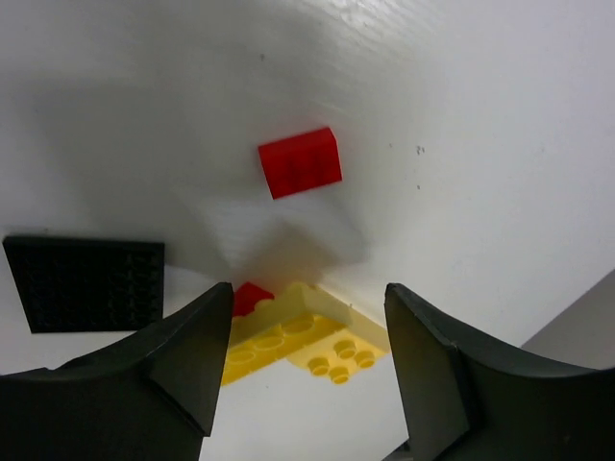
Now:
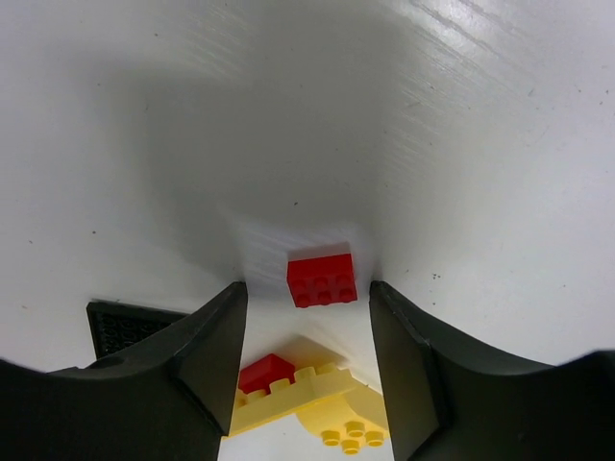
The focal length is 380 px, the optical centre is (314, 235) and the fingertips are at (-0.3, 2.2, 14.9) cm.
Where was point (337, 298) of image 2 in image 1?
[320, 180]
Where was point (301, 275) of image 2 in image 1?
[277, 155]
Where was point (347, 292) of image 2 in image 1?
[331, 172]
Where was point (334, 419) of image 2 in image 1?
[321, 343]
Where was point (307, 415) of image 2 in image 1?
[291, 346]
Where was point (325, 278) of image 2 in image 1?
[303, 159]
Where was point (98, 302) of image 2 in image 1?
[19, 235]
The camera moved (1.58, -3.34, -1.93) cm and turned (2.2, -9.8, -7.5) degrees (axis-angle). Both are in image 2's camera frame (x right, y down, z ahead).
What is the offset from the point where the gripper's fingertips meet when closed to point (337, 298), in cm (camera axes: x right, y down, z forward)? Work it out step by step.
In image 1: (320, 180)
Lens distortion: small
Corrected for the turn = (320, 180) rotated by (-2.2, 9.8, 7.5) degrees = (392, 199)
Shift in y = 199 - 298 = -99 px
Pixels from centre = 199 - 235 = -36 px
Depth = (focal length * move down - pixels from centre * move ahead) / shift = (380 * (-3.34) - (-36) * (-1.93)) / (-99) = (-1269.2 - 69.48) / (-99) = -1338.68 / (-99) = 13.5 cm
Right of the camera = (x - centre x) * depth / focal length = (337 - 314) * 13.5 / 380 = 0.8 cm
Down from the camera = (y - centre y) * depth / focal length = (298 - 235) * 13.5 / 380 = 2.2 cm
From the fingertips = (right, down, depth) - fingertips = (0.8, 2.2, 13.5) - (-0.3, 2.2, 14.9) = (1.1, 0.0, -1.4) cm
Is that point where the fingertips would close? yes
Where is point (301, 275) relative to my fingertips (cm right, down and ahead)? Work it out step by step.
In image 1: (277, 155)
Lens distortion: small
Corrected for the turn = (277, 155) rotated by (-2.2, 9.8, 7.5) degrees = (352, 170)
Shift in y = 170 - 275 = -105 px
Pixels from centre = 170 - 235 = -65 px
Depth = (focal length * move down - pixels from centre * move ahead) / shift = (380 * (-3.34) - (-65) * (-1.93)) / (-105) = (-1269.2 - 125.45) / (-105) = -1394.65 / (-105) = 13.3 cm
Right of the camera = (x - centre x) * depth / focal length = (301 - 314) * 13.3 / 380 = -0.5 cm
Down from the camera = (y - centre y) * depth / focal length = (275 - 235) * 13.3 / 380 = 1.4 cm
From the fingertips = (right, down, depth) - fingertips = (-0.5, 1.4, 13.3) - (-0.3, 2.2, 14.9) = (-0.2, -0.8, -1.6) cm
Is that point where the fingertips would close? maybe
